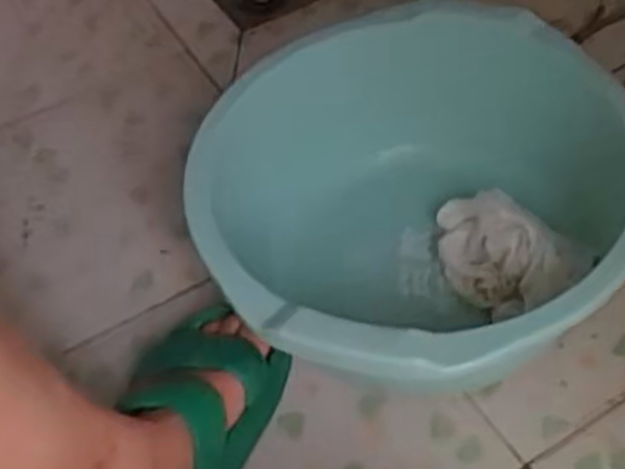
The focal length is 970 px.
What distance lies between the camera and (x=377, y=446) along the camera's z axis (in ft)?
2.50

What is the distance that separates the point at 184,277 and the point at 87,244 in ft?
0.32

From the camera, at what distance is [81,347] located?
83.2cm

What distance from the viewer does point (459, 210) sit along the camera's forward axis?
0.85 metres

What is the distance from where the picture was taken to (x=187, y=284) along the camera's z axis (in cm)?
87.9

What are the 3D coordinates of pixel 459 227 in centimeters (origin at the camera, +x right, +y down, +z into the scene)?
(12.8, -0.6, 84.3)

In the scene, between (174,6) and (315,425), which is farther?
(174,6)

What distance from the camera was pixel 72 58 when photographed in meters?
1.12

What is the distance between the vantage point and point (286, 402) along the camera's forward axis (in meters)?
0.78

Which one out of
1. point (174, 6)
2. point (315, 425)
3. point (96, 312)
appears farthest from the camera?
point (174, 6)

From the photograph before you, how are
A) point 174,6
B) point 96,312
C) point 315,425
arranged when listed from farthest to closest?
point 174,6 → point 96,312 → point 315,425

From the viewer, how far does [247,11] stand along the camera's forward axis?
114.3cm

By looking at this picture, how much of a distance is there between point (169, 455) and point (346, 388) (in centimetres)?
17.1

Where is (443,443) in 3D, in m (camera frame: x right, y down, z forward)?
(0.102, 0.163, 0.759)

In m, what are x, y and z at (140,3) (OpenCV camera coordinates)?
(-0.198, -0.268, 1.146)

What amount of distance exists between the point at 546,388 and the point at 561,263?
0.336 feet

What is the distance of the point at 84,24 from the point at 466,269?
22.80 inches

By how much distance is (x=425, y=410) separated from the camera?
778 millimetres

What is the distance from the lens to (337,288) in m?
0.88

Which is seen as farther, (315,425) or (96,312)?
(96,312)

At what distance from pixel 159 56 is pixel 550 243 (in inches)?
20.16
